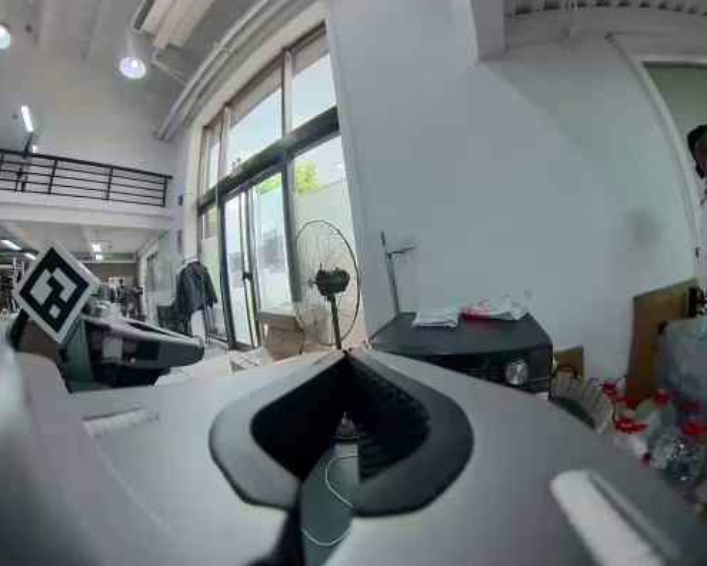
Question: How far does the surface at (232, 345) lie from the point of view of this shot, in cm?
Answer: 305.4

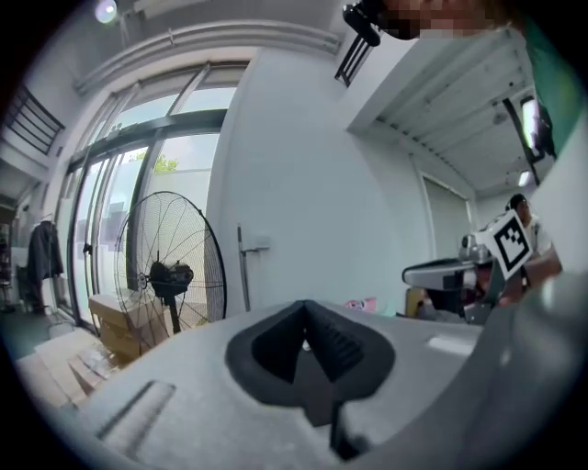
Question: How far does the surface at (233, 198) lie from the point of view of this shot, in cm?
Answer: 83.4

